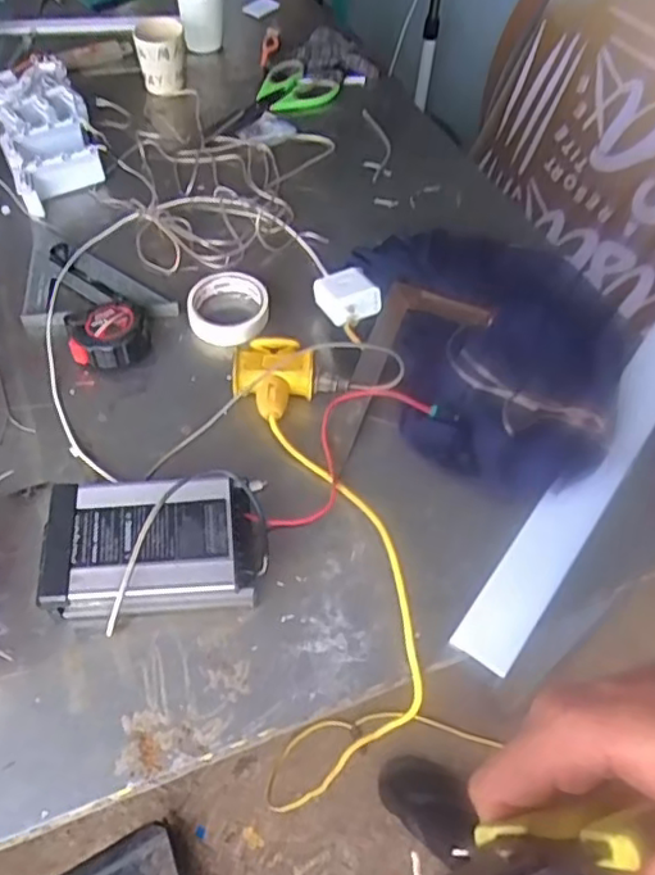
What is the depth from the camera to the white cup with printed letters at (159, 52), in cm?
114.5
